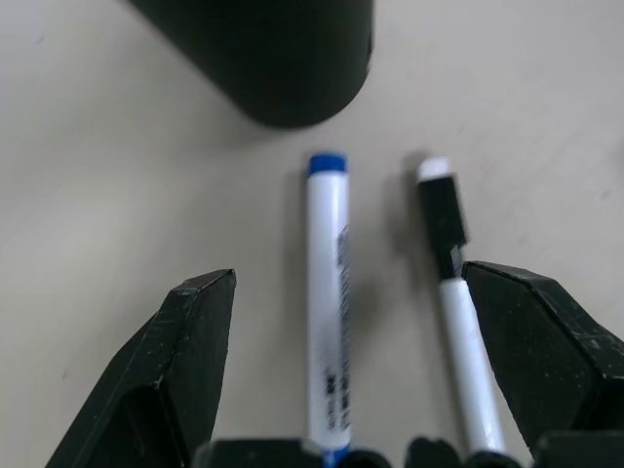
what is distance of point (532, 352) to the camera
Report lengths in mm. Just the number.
74
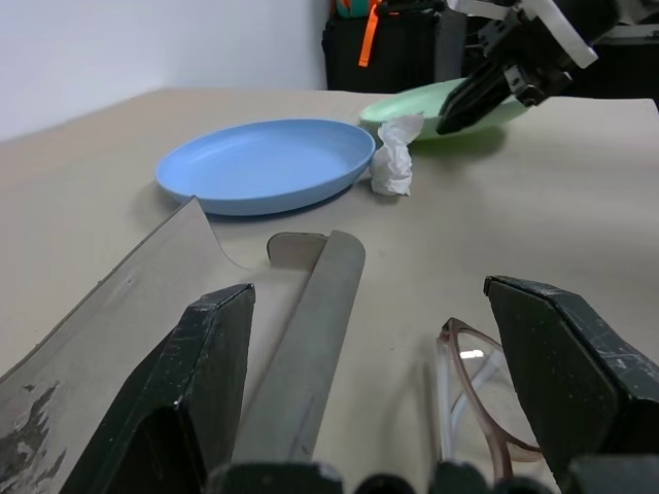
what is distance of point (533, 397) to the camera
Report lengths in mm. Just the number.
81
